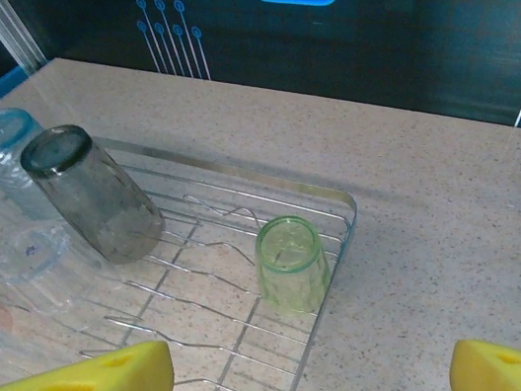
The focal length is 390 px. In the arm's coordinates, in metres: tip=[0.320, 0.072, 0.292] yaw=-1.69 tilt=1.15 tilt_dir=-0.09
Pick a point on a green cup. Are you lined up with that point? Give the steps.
Green cup: pixel (292, 262)
Going straight down, the gripper lands: below the picture
Offset right in the picture ≈ -0.026 m
Offset up in the picture ≈ 0.142 m
Picture right, in the arm's axes = (cos(yaw), sin(yaw)) = (cos(-1.69), sin(-1.69)) = (-0.119, -0.993)
Picture up, in the arm's axes = (-sin(yaw), cos(yaw)) = (0.993, -0.119)
Move = offset right * picture right + offset up * picture up = -0.026 * (-0.119, -0.993) + 0.142 * (0.993, -0.119) = (0.144, 0.009) m
New position = tip + move = (0.320, 0.072) + (0.144, 0.009) = (0.464, 0.081) m
Distance to move = sqrt(0.144^2 + 0.009^2) = 0.144 m
Lined up (within 0.02 m)? 0.144 >= 0.02, so no
